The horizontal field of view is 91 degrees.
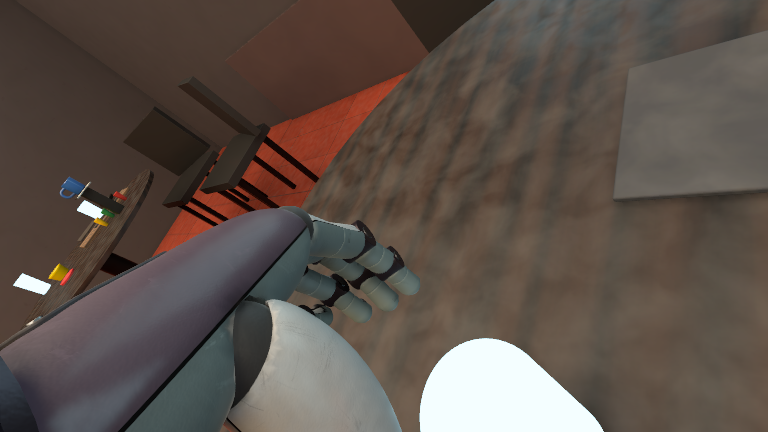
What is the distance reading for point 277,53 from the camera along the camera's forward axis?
2.709m

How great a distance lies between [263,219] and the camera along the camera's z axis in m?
0.110

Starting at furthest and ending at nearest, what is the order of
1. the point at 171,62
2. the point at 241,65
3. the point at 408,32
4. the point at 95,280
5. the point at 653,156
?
the point at 95,280 > the point at 171,62 > the point at 241,65 > the point at 408,32 > the point at 653,156

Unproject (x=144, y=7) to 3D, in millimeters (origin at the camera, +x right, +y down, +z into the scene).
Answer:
(-1784, -1553, 2818)

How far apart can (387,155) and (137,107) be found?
441.0 cm

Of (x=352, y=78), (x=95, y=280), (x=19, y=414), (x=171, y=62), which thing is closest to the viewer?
(x=19, y=414)

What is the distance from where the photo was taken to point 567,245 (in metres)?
0.292

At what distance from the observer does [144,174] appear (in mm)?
1969

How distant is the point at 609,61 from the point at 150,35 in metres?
3.706

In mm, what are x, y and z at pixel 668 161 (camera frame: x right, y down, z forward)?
(204, -39, 271)

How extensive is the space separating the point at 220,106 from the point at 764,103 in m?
2.001

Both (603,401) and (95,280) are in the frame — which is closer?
(603,401)

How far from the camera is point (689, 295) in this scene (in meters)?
0.227

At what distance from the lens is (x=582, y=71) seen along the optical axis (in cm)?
37.9

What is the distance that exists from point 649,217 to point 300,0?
2444 mm

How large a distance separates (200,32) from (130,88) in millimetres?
1640

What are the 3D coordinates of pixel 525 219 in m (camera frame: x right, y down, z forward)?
(0.123, 0.003, 0.329)

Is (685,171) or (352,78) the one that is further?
(352,78)

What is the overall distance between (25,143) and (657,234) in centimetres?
459.3

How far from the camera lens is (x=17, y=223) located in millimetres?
3277

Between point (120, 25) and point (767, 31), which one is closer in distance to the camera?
point (767, 31)

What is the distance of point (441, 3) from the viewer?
3.483ft

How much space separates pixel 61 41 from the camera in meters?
3.541
